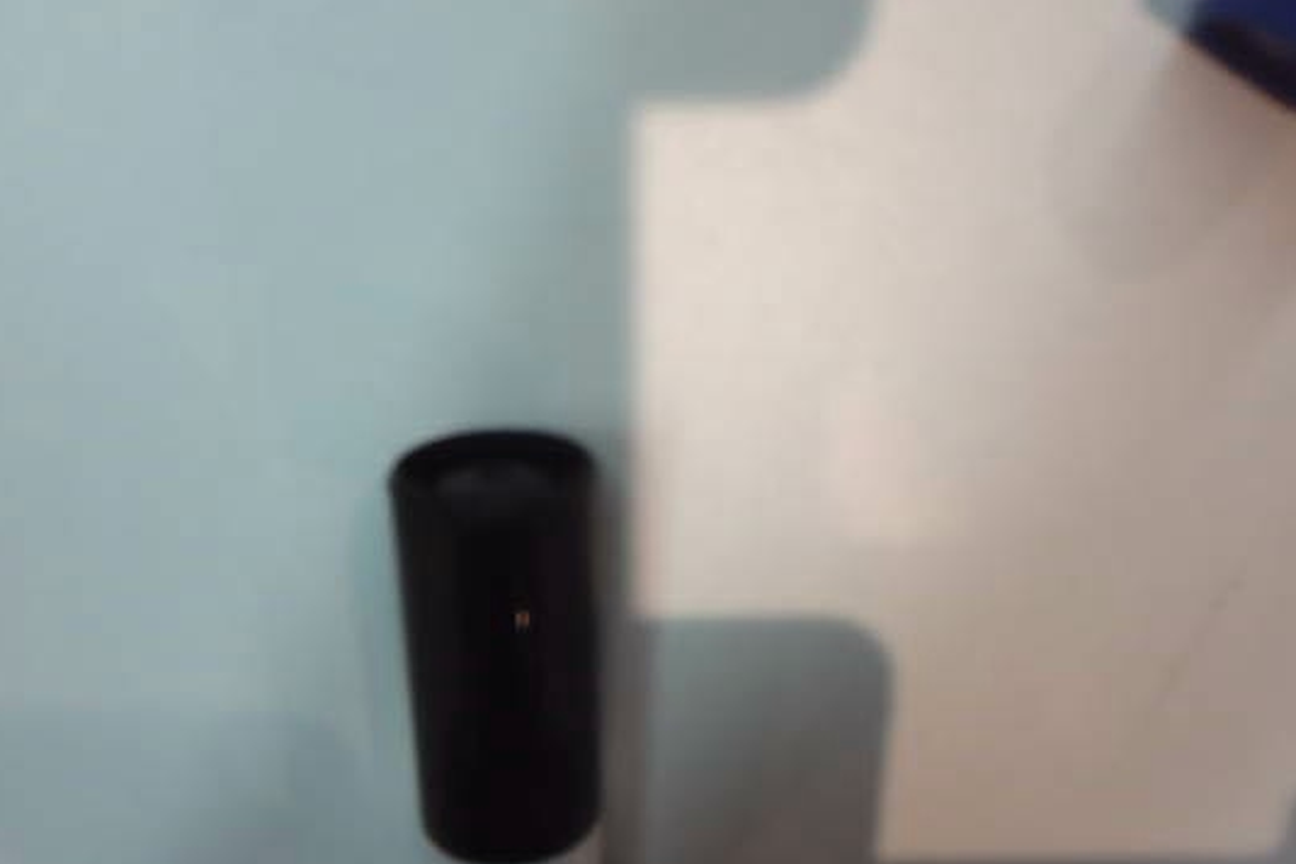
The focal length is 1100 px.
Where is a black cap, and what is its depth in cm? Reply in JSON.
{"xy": [491, 508], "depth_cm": 7.3}
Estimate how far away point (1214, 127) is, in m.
0.076
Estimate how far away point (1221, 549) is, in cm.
8.9
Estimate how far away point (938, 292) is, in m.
0.080
